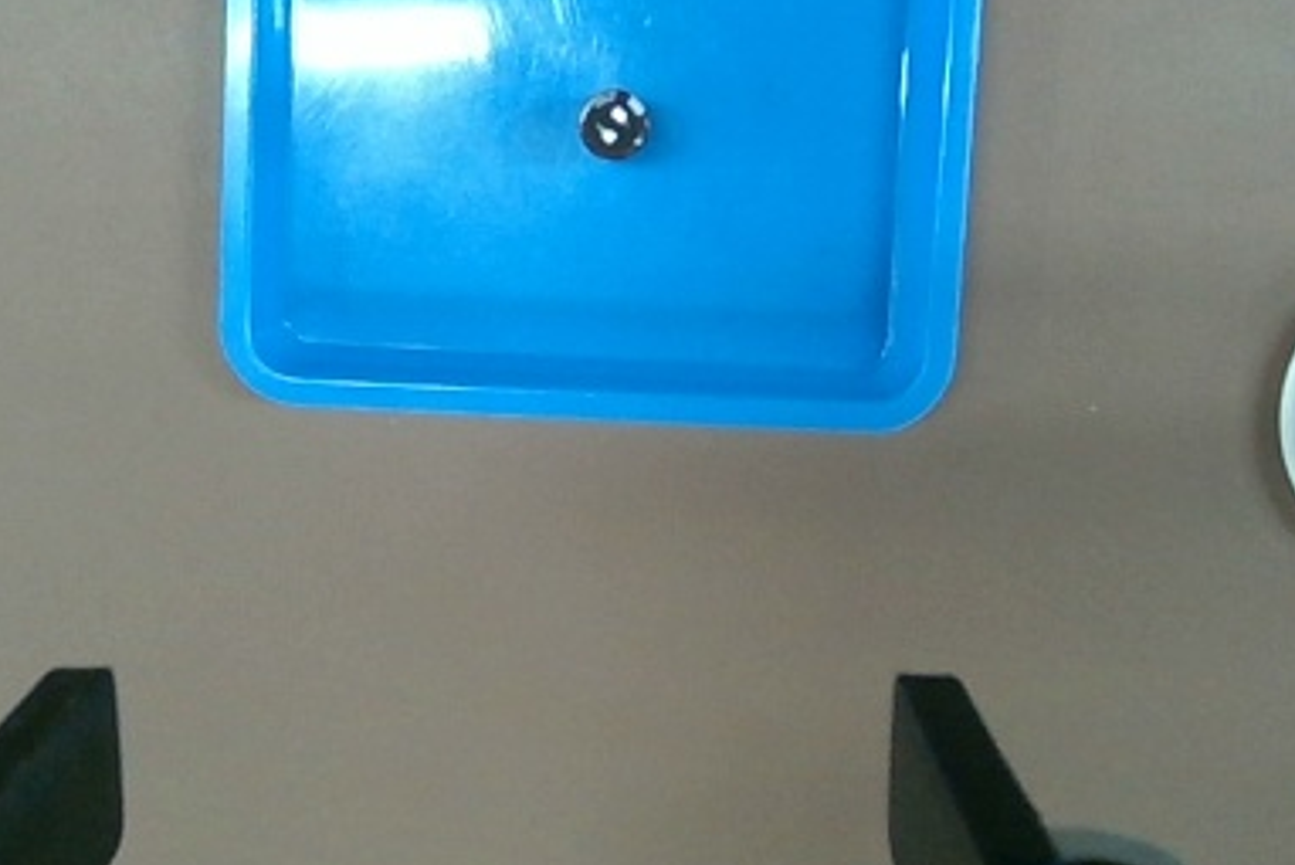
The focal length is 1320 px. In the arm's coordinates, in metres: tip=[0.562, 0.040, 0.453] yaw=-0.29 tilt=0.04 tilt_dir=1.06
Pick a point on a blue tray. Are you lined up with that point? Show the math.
Blue tray: at (594, 103)
Going straight down, the gripper lands at: (559, 333)
Gap right in the picture ≈ 0.018 m
Gap up in the picture ≈ 0.104 m
Picture right, in the arm's axes = (cos(yaw), sin(yaw)) = (cos(-0.29), sin(-0.29)) = (0.958, -0.286)
Picture up, in the arm's axes = (-sin(yaw), cos(yaw)) = (0.286, 0.958)
Move = gap right × picture right + gap up × picture up = 0.018 × (0.958, -0.286) + 0.104 × (0.286, 0.958) = (0.047, 0.094) m
Target = tip + move = (0.562, 0.040) + (0.047, 0.094) = (0.609, 0.134) m
Length of the move = √(0.047² + 0.094²) = 0.105 m
Lined up (within 0.02 m)? 0.105 ≥ 0.02, so no
